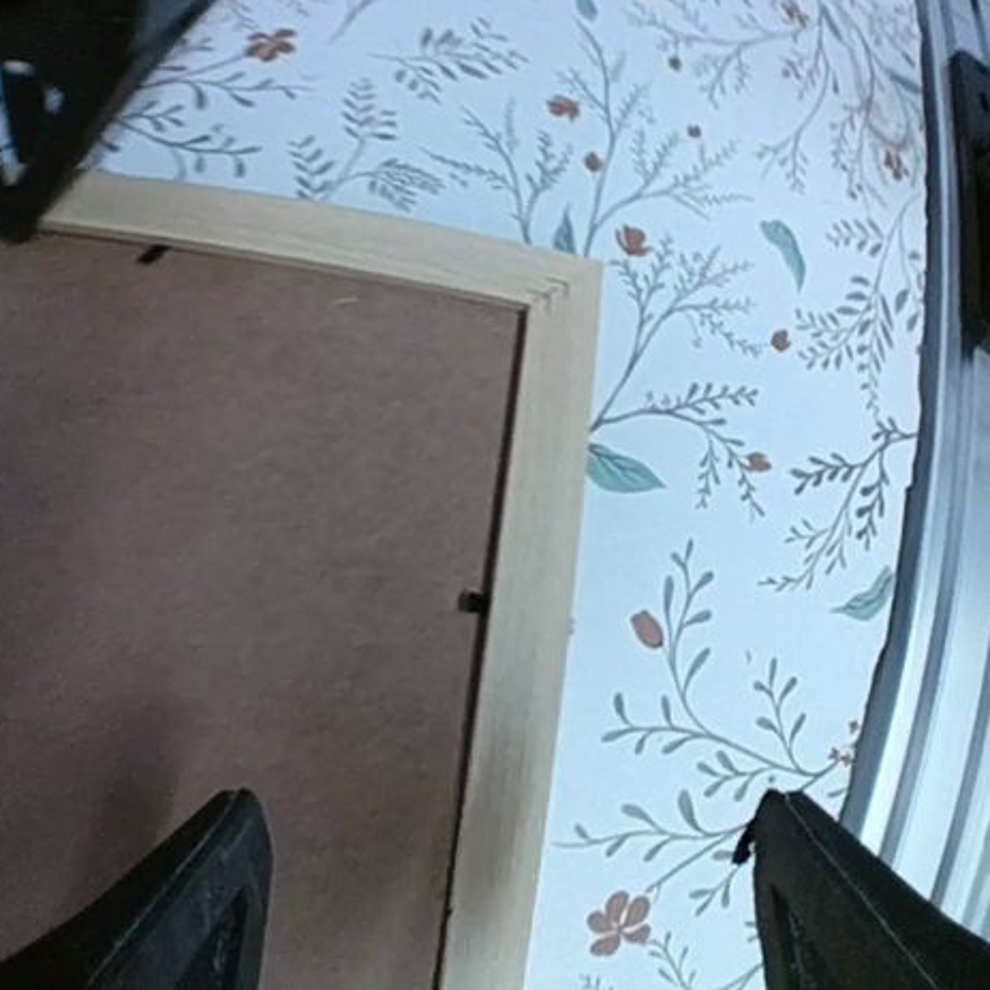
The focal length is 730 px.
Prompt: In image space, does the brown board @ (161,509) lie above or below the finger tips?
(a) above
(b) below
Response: (a)

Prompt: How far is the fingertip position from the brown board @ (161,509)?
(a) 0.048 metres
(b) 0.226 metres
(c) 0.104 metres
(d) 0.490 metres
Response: (c)

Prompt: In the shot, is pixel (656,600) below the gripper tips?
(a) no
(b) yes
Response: (a)

